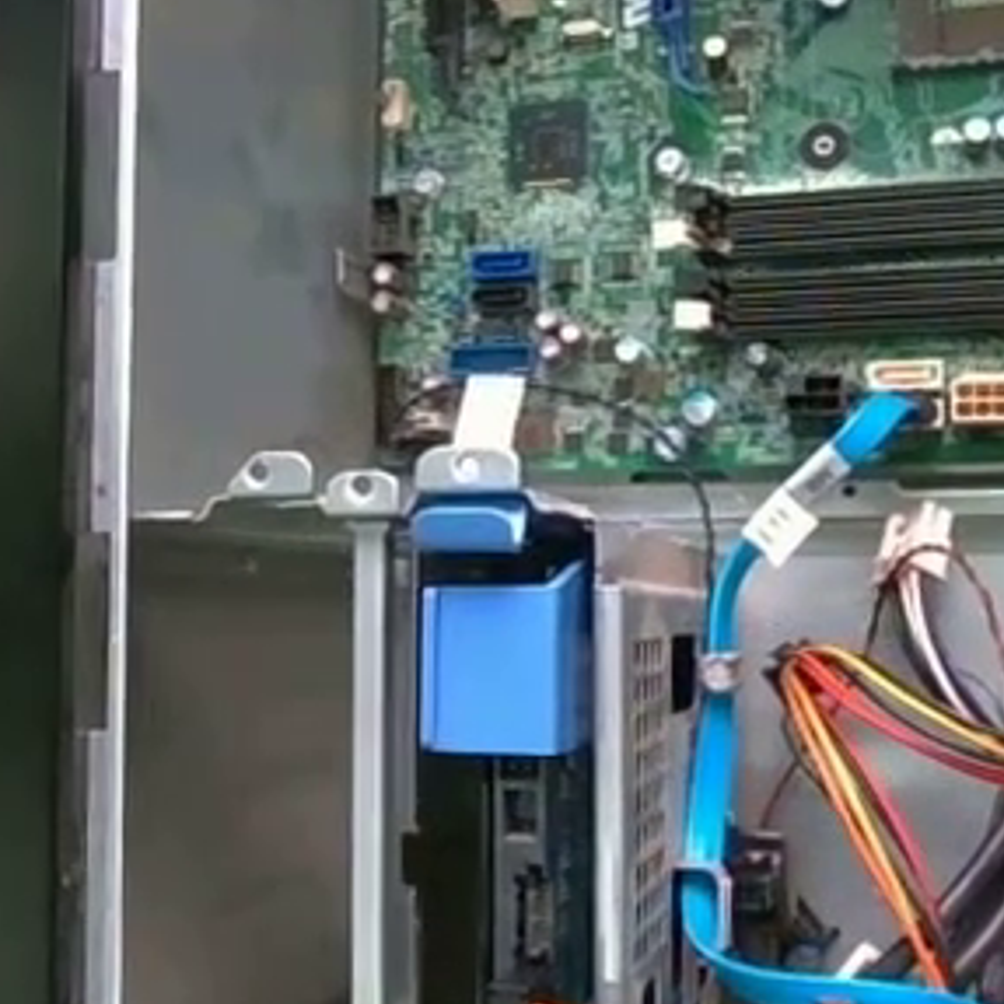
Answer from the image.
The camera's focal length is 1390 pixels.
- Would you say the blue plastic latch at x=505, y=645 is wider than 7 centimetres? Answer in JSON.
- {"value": false}
